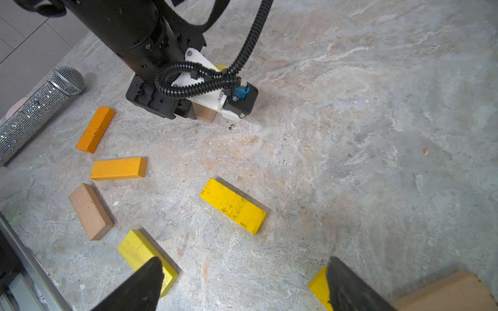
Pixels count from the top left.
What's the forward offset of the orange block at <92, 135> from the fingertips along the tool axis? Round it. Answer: That'd be 0.25 metres.
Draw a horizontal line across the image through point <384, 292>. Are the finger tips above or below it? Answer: In the image, the finger tips are above point <384, 292>.
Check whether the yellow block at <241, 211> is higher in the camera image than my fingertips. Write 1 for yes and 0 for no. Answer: 1.
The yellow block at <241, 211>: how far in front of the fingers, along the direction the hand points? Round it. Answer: Something like 0.12 metres.
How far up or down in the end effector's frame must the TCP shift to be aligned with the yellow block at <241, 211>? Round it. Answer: The gripper should go 0.07 metres down.
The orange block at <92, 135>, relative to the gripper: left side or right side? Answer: Left, that's it.
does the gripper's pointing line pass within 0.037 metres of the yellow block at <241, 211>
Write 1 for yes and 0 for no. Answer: 0
